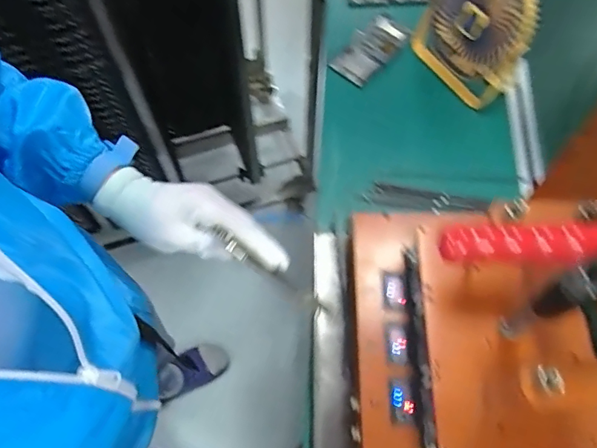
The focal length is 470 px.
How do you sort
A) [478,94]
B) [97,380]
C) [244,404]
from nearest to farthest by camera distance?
[97,380] → [478,94] → [244,404]

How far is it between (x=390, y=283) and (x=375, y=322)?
0.049 metres

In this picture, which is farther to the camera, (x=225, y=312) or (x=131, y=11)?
(x=225, y=312)

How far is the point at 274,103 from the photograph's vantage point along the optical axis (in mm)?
1547

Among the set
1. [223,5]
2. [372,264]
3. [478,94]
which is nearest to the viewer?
[372,264]

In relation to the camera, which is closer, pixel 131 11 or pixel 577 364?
pixel 577 364

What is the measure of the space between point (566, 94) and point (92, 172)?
0.992 metres

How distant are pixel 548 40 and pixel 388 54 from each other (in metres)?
0.416

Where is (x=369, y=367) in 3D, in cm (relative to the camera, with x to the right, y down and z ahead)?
(7.5, 15.3, 48.6)

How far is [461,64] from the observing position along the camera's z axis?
74.8 cm

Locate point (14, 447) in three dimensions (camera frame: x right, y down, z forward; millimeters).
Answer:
(-145, 115, 243)

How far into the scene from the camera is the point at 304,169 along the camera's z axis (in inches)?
55.15

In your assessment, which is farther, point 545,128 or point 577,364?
point 545,128

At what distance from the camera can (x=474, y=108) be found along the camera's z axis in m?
0.726

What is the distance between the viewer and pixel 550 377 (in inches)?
11.76

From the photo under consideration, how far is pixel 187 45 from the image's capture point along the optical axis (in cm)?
96.9

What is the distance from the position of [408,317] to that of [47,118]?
39.2 cm

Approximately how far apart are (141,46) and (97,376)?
947mm

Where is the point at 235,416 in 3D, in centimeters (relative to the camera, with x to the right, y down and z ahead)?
(-16.0, 49.9, 119.5)

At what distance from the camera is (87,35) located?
2.537 ft

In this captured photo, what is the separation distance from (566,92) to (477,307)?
78.8cm

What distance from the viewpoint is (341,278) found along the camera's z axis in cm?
59.8

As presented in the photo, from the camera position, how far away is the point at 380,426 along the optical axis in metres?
0.458
